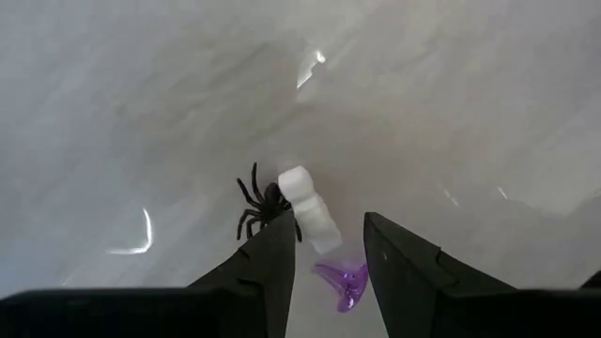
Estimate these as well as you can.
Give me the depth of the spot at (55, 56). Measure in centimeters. Roughly 9.7 cm.
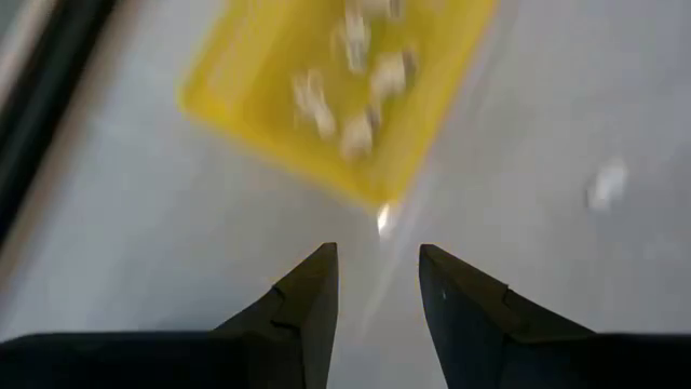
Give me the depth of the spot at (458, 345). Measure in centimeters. Roughly 7.8 cm.
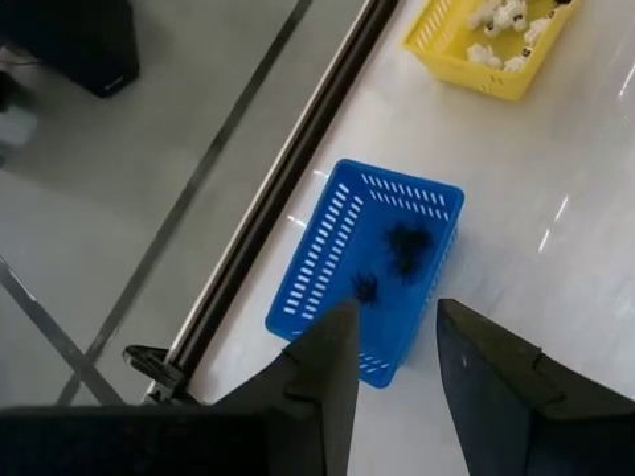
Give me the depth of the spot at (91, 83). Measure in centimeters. Roughly 221.8 cm.
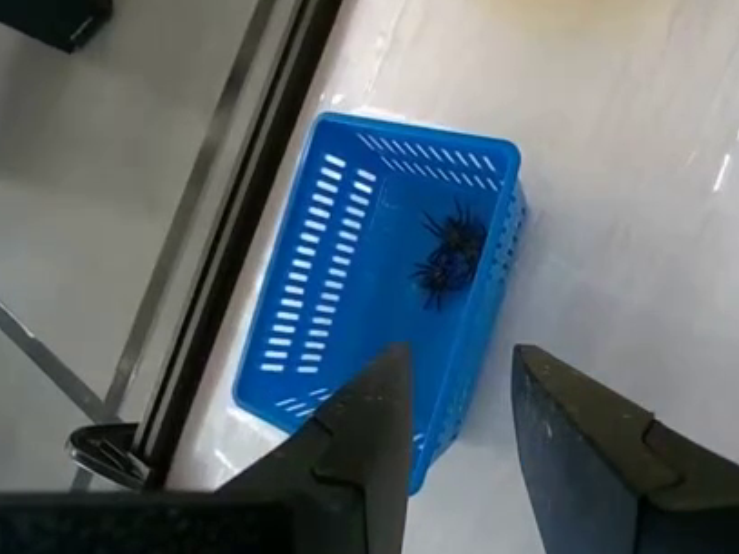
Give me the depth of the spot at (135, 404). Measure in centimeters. Roughly 175.9 cm.
